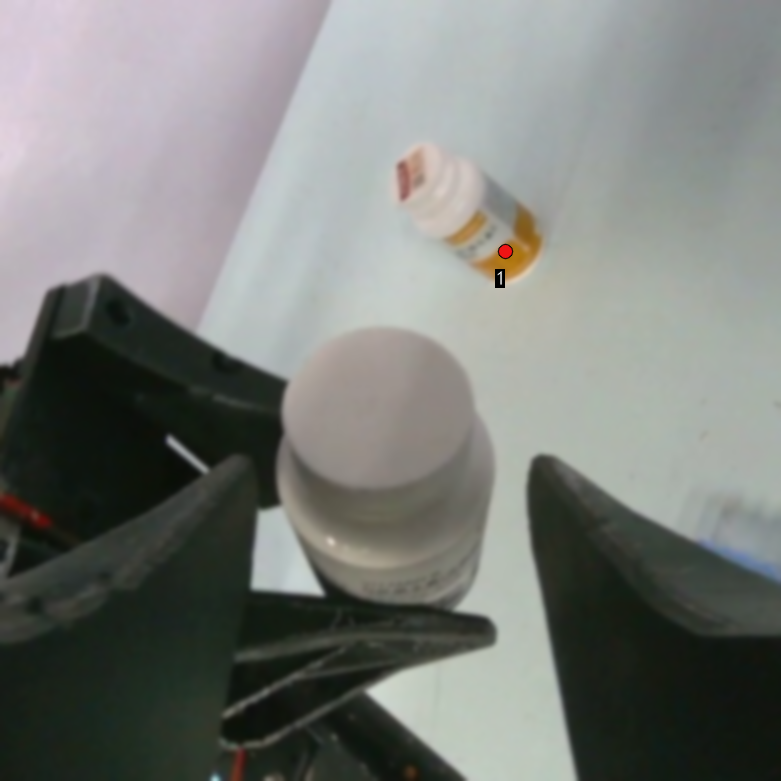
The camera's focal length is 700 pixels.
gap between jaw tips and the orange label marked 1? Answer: 30 cm.
